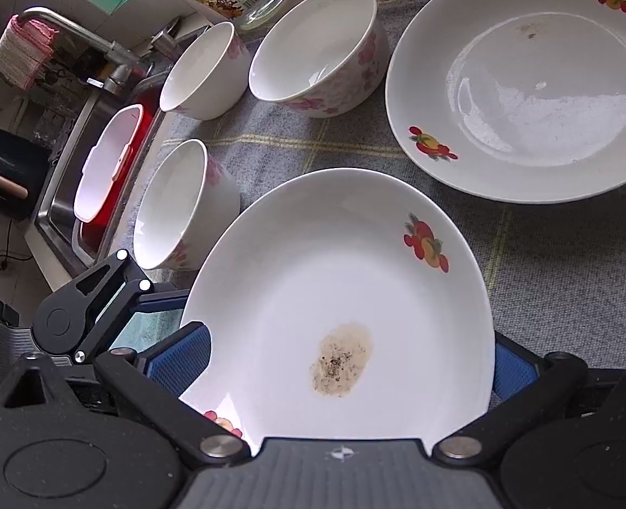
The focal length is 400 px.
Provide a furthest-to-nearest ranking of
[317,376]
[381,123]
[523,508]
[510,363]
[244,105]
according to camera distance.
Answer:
[244,105] → [381,123] → [317,376] → [510,363] → [523,508]

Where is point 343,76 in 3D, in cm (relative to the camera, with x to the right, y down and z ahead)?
(1.7, -10.7, 22.8)

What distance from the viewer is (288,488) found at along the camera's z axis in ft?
0.162

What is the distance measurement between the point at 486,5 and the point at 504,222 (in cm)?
14.5

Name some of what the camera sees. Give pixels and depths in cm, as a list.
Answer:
- sink (62,198): 87.8 cm
- brown stain (342,361): 16.6 cm
- grey mat (602,270): 15.0 cm

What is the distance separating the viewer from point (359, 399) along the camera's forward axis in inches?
6.14

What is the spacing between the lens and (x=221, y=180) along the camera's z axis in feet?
0.945

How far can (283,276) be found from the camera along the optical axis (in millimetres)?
201

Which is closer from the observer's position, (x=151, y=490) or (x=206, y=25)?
(x=151, y=490)

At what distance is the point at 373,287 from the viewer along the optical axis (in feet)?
0.542

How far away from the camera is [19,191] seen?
895mm

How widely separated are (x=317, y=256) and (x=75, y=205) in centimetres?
59.5

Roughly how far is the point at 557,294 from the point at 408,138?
11.0 cm

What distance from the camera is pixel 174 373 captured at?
0.364 ft

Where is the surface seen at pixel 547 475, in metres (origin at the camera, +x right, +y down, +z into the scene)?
(0.032, 0.032, 0.044)

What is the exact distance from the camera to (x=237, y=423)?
191mm

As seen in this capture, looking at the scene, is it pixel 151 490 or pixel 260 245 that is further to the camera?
pixel 260 245

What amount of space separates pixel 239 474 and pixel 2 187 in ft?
3.875
